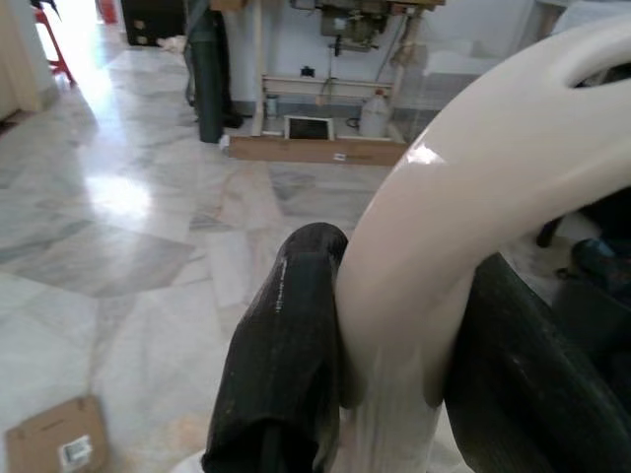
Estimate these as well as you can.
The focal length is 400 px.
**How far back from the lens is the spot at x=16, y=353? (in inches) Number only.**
37.2

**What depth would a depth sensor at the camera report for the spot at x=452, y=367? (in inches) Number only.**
2.6

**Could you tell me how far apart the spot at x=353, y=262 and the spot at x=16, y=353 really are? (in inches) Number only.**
46.1

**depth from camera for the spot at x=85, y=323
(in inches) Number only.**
40.3

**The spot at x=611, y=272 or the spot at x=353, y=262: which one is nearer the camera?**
spot at x=353, y=262

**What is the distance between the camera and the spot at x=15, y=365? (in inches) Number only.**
36.2

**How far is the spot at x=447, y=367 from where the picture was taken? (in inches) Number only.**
2.6

